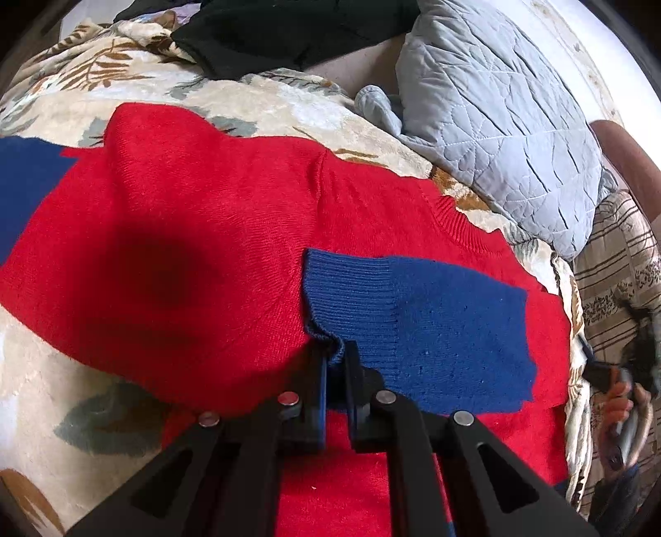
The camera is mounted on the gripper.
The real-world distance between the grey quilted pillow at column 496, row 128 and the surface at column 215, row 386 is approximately 0.348 meters.
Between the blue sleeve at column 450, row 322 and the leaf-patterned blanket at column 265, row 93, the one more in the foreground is the blue sleeve.
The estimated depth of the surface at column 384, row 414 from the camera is 0.070 meters.
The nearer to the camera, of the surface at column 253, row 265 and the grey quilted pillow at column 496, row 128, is the surface at column 253, row 265.
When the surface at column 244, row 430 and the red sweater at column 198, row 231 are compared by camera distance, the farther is the red sweater at column 198, row 231.
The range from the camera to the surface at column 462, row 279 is 0.163 meters.
